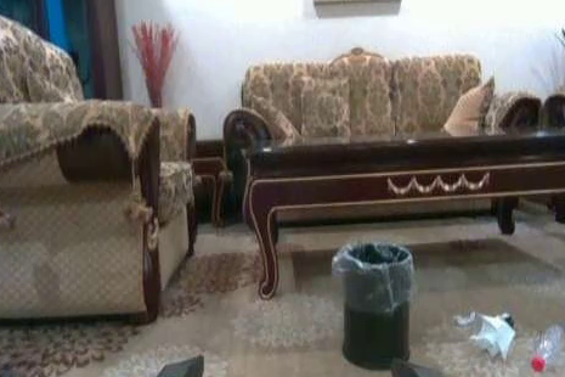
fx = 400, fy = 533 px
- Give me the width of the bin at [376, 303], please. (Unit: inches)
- 8.1 in
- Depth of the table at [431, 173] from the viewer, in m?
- 1.693 m
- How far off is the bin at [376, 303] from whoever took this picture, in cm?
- 118.4 cm
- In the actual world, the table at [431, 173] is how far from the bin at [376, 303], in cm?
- 71.9 cm
